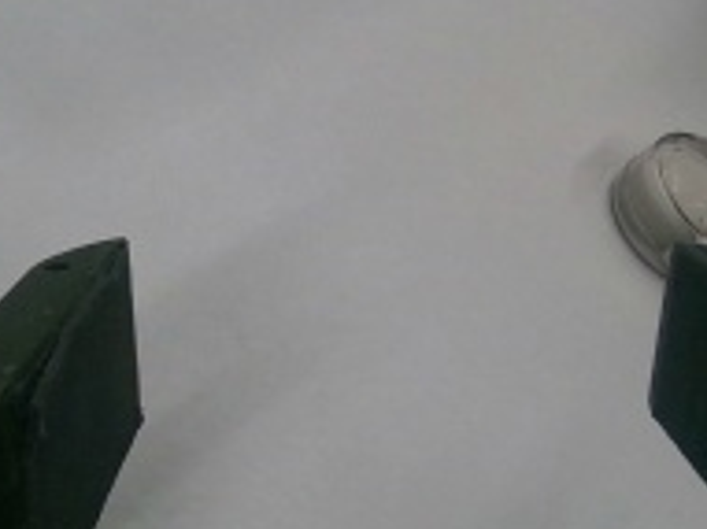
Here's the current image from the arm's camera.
Prompt: What distance separates pixel (520, 397) from the camera?
Response: 183 mm.

Prompt: Pixel (327, 24) — depth?
Response: 216 mm.

Prompt: I'd like the distance from the camera to pixel (446, 427).
Response: 170 mm.

Prompt: Give me the range from the camera to pixel (682, 123).
Response: 269 mm.

Prompt: How far from the camera would you say pixel (686, 183) is?
Response: 222 mm.

Prompt: What distance separates pixel (560, 190) from the camera?
Response: 225 mm.

Prompt: How far apart are pixel (64, 368) and pixel (560, 190) in real space, point to point?
Response: 176 mm.

Prompt: Tell me the distance between the camera and pixel (64, 368).
Response: 73 mm.

